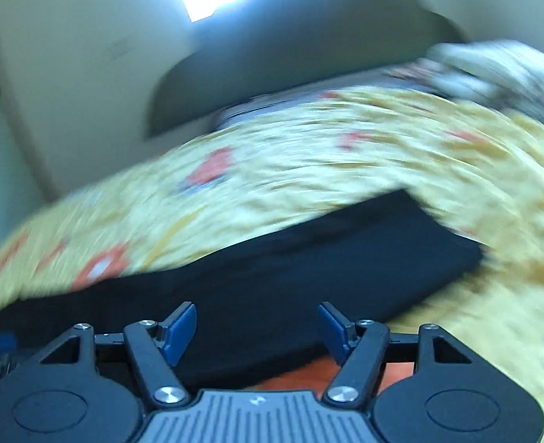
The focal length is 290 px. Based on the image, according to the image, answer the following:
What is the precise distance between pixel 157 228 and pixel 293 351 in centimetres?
28.8

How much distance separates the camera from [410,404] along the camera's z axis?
52 mm

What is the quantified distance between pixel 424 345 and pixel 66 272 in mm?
465

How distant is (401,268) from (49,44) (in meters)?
1.868

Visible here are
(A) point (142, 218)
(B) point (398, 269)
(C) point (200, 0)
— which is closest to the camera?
(B) point (398, 269)

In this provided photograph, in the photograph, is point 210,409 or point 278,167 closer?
point 210,409

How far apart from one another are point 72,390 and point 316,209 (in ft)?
0.946

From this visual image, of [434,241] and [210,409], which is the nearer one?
[210,409]

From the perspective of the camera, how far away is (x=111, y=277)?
302 mm

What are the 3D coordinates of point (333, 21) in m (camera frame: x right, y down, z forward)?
(0.337, -1.070, 1.298)

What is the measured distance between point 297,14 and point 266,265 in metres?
1.496

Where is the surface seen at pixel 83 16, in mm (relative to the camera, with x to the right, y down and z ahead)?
(-980, -1118, 1044)

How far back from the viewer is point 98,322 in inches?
9.43

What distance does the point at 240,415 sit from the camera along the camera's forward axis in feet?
0.171

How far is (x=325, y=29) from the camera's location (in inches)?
51.61

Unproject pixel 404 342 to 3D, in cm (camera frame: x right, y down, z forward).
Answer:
(4.1, 3.6, 7.9)

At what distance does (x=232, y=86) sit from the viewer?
4.528 feet

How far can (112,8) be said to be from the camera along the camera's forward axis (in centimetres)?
107.5

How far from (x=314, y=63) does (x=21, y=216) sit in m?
1.742

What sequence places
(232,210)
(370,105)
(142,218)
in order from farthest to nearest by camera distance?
(370,105), (142,218), (232,210)

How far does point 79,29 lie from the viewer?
1.074 meters

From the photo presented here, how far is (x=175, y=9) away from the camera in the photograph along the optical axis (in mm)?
1169
